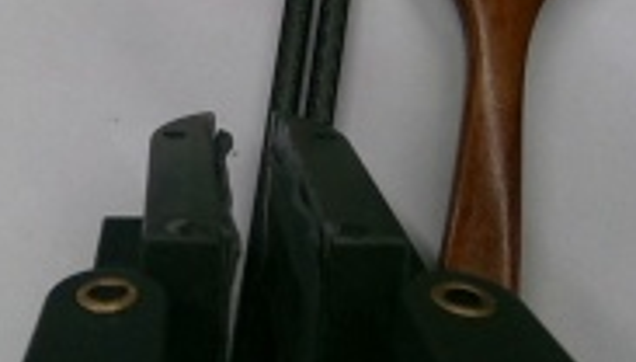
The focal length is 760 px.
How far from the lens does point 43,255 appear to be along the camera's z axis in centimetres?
11.9

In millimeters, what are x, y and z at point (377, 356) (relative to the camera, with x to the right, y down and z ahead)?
(5, 16, 72)

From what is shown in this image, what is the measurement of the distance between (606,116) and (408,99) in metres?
0.03

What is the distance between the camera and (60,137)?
128 mm

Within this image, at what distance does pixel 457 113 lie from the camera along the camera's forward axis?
0.445 ft

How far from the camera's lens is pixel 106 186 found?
0.12m

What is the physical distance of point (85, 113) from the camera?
0.427 ft

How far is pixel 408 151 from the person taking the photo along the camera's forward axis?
13.2 cm

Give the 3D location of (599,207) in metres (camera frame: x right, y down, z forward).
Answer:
(0.043, 0.004, 0.131)

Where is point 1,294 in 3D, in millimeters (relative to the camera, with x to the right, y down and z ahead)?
(-51, 19, 116)

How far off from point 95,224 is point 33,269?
0.01 m

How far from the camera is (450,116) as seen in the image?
0.14 meters

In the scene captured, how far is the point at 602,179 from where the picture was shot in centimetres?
13.3

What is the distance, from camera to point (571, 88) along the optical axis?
0.458 ft

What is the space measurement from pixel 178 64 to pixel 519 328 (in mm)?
87

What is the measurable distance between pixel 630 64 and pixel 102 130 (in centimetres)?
9.3
